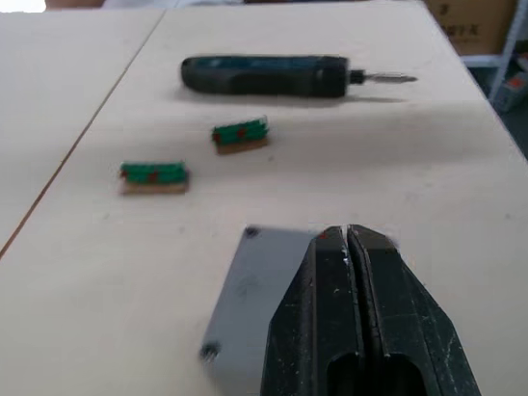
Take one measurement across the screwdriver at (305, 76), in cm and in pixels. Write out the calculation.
True span ~ 24.4 cm
Opposite edges: (181, 76), (411, 76)
Span in pixels = 411 - 181 = 230 px
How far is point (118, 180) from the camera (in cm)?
29.9
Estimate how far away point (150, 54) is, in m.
0.464
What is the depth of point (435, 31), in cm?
51.2
